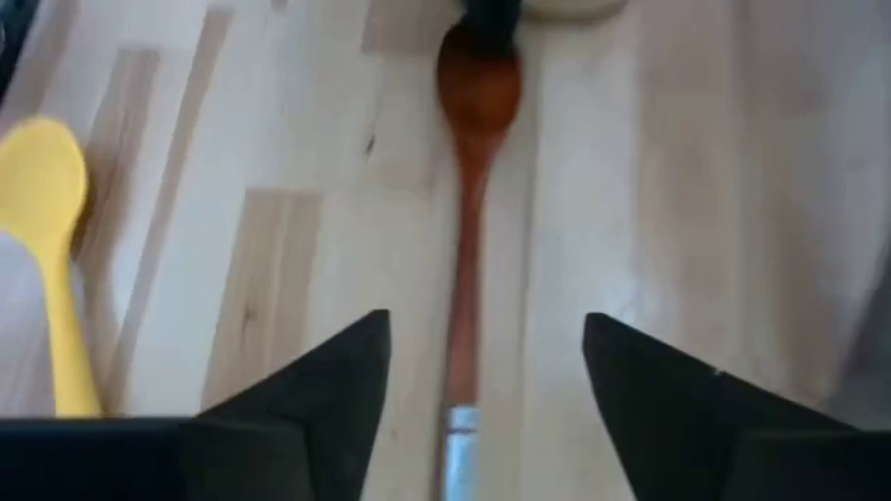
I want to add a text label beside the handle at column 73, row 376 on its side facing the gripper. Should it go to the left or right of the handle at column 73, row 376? Right.
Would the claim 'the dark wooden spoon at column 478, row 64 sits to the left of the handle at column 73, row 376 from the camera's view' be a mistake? Yes.
